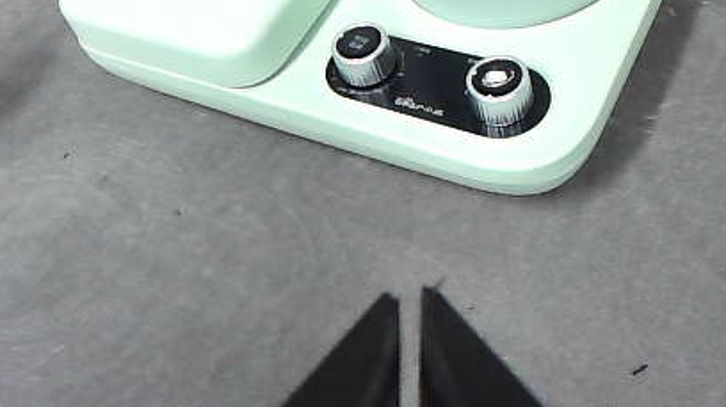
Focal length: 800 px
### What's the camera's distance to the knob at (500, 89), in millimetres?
409 millimetres

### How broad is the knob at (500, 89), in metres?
0.034 metres

